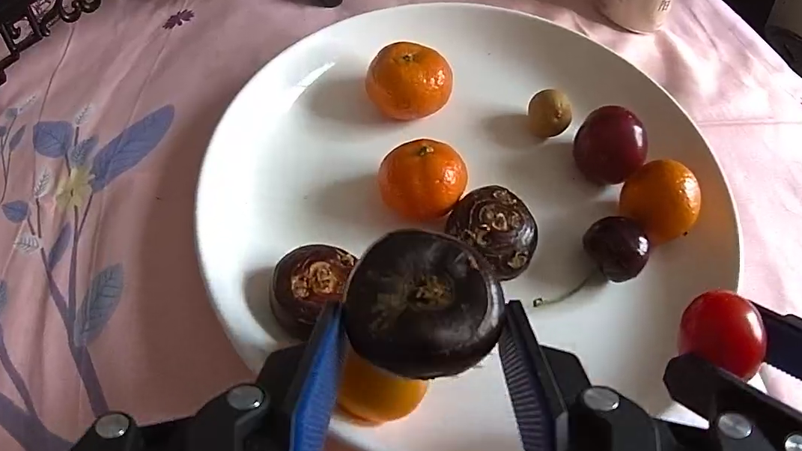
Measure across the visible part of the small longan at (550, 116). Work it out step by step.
Real size ≈ 2.6 cm
Edge pixels: (546, 89), (553, 136)
Size in the image = √((553 - 546)² + (136 - 89)²) = 48 px
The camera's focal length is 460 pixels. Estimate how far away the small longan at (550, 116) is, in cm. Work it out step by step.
Distance = focal length × real size / size in the image = 460 × 2.6 / 48 = 24.9 cm
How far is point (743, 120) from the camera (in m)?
0.27
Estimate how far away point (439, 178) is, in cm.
19.1
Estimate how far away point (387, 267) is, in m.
0.12
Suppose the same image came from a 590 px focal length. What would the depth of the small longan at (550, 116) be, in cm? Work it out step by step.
Distance = focal length × real size / size in the image = 590 × 2.6 / 48 = 32.0 cm
